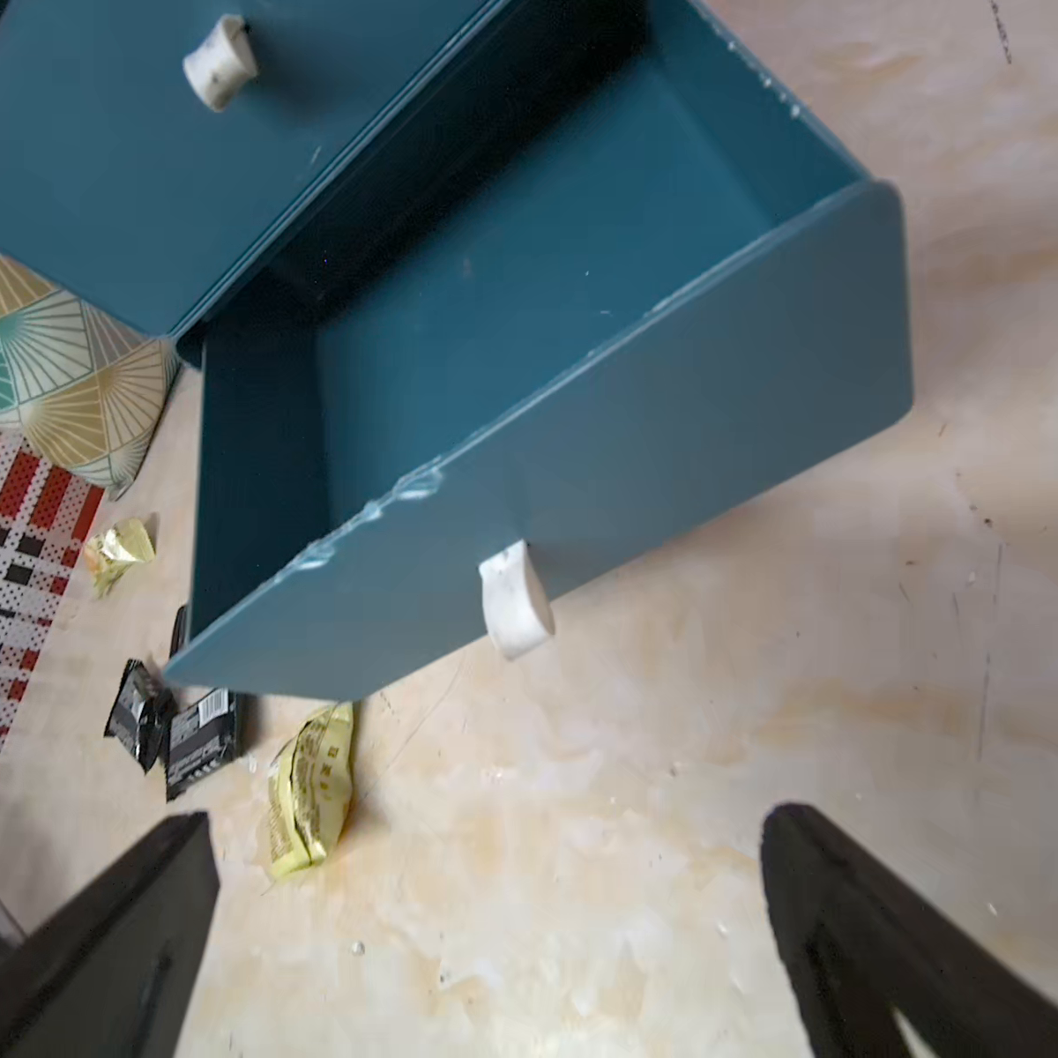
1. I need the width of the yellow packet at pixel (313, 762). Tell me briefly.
My estimate is 3.8 centimeters.
